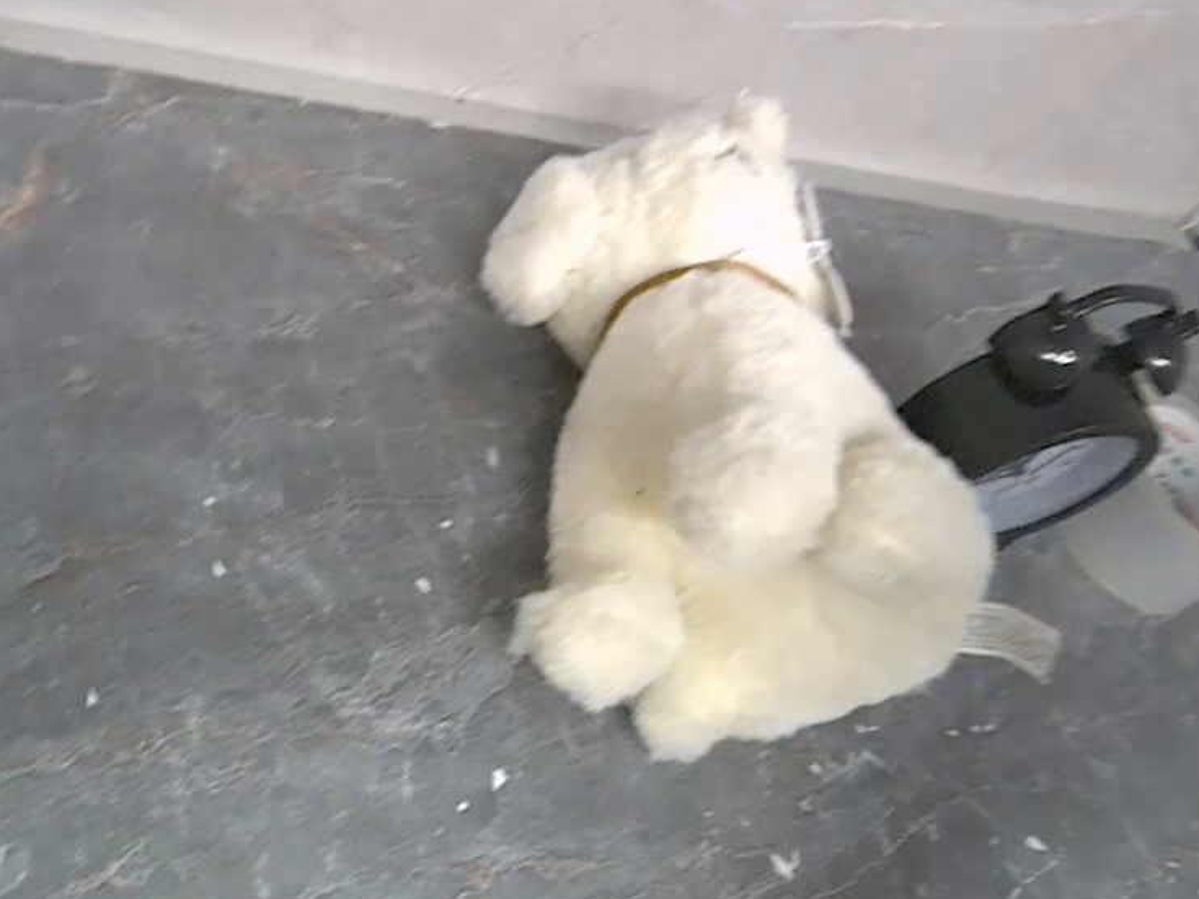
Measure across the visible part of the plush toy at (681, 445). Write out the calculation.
Actual span ≈ 22.0 cm
Edges: (538, 170), (824, 720)
Span in the image = √((824 − 538)² + (720 − 170)²) = 620 px
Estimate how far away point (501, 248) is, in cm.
43.6
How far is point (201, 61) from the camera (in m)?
0.475
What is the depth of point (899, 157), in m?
0.653
